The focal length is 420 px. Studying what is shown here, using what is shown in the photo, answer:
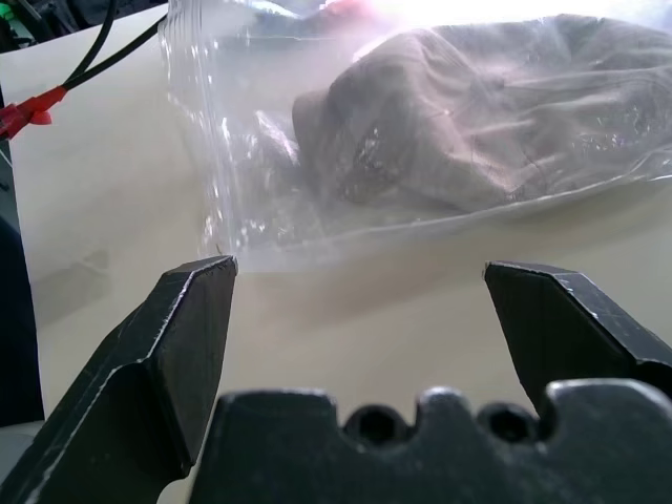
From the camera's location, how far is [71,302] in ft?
0.774

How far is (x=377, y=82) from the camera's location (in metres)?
0.224

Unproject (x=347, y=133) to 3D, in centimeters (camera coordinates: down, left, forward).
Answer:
(-6.6, -0.9, 23.3)

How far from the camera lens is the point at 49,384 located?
202mm

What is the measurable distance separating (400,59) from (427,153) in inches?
2.26

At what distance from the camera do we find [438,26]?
249 millimetres

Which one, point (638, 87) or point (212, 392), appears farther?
point (638, 87)

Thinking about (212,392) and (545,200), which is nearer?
(212,392)

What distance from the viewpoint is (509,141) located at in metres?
0.220

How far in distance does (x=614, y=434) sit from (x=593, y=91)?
0.776ft

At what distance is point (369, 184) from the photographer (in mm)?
225

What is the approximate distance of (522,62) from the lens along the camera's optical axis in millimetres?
249

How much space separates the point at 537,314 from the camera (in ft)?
0.253

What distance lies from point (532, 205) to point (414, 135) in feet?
0.226

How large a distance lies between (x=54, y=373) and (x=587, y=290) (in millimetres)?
235

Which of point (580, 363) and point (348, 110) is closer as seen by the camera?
point (580, 363)

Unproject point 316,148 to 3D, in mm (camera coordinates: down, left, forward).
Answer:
(-61, 8, 245)

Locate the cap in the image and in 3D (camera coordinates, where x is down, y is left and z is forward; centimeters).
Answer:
[441, 137], at (-5.9, -5.7, 21.4)
